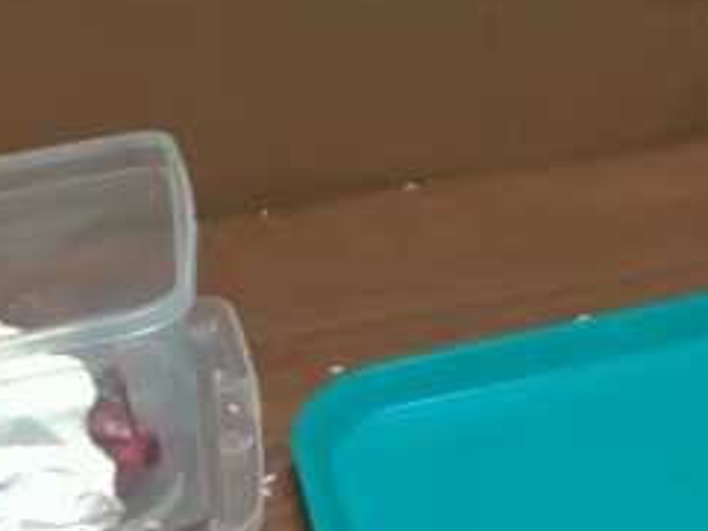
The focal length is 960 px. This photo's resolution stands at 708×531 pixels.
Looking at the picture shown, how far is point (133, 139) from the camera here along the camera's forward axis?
443 millimetres

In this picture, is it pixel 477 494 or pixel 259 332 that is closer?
pixel 477 494

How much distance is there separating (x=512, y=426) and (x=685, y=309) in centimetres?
10.3

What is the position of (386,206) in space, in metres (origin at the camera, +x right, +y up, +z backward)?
(0.019, 0.036, -0.609)

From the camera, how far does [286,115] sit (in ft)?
1.973

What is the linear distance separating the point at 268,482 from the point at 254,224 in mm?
261

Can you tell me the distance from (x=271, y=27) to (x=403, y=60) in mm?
84

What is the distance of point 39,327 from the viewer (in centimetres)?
48.1

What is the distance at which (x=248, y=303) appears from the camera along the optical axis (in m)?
0.512

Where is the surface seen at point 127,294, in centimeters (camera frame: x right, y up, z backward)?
(-11.5, -1.5, -47.9)

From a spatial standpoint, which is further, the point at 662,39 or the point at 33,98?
the point at 662,39

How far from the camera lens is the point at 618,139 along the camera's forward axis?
645 millimetres

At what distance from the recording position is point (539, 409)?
1.305 feet

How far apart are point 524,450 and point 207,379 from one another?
0.499ft

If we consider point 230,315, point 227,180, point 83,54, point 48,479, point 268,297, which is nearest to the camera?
point 48,479

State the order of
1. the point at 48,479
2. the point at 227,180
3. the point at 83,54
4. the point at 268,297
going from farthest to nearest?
the point at 227,180
the point at 83,54
the point at 268,297
the point at 48,479

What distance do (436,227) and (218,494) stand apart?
0.258 metres

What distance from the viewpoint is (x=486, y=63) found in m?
0.607

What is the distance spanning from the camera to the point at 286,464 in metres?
0.383

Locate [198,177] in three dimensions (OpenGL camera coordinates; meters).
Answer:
(-0.100, 0.056, -0.611)

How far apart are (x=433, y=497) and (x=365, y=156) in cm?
31.0

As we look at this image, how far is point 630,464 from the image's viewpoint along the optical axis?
1.186 feet

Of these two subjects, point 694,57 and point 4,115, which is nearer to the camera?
point 4,115
